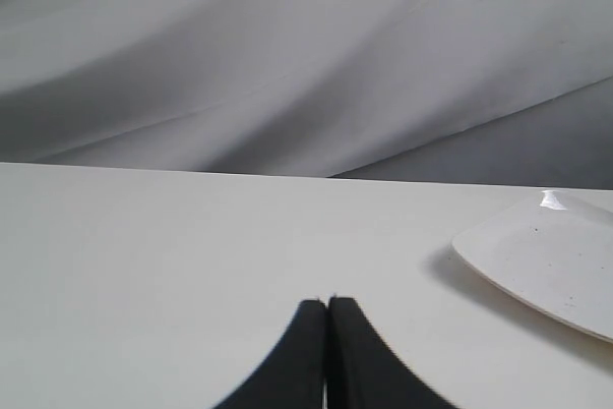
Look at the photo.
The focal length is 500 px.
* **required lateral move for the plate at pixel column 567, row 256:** right
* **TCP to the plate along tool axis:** 34.5 cm
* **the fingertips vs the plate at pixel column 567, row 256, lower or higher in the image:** lower
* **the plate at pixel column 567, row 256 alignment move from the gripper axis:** right 23.5 cm, down 13.1 cm
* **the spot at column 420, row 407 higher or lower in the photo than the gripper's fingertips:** lower
